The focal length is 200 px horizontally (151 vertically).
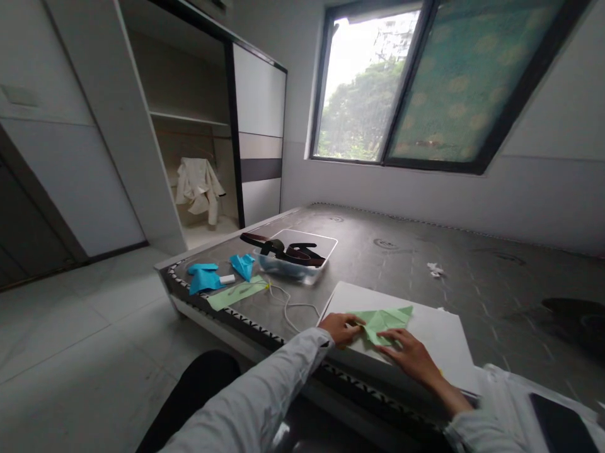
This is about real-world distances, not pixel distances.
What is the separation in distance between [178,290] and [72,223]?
116.4 centimetres

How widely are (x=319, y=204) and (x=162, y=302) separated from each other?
1501mm

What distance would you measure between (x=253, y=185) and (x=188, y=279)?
1.171 m

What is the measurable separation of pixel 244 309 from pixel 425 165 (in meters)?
1.706

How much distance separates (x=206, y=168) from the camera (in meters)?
1.405

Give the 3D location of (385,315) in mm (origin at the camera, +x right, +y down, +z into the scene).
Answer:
(228, 321, 547)

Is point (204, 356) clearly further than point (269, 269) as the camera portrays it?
No

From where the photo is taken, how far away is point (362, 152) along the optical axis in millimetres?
2372

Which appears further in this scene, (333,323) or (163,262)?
(163,262)

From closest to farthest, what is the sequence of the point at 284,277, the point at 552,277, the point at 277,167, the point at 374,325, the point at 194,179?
the point at 374,325, the point at 284,277, the point at 552,277, the point at 194,179, the point at 277,167

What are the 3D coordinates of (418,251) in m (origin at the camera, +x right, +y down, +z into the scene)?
(0.656, 0.184, 1.105)

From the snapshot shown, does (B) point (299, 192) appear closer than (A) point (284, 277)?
No

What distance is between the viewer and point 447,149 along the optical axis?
1.330m

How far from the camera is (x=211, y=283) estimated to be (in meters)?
0.758

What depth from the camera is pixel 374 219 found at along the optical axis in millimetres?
1606

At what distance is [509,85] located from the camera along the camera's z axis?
1.039m

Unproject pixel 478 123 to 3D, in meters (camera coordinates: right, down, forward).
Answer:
(1.114, -0.862, 1.180)

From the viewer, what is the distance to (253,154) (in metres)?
1.530

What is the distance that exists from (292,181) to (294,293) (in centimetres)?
151.1

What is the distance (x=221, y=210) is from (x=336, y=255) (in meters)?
1.654

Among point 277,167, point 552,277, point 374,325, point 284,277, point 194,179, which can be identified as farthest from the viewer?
point 277,167

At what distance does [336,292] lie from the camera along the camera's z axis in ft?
2.087

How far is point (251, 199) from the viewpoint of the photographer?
69.49 inches
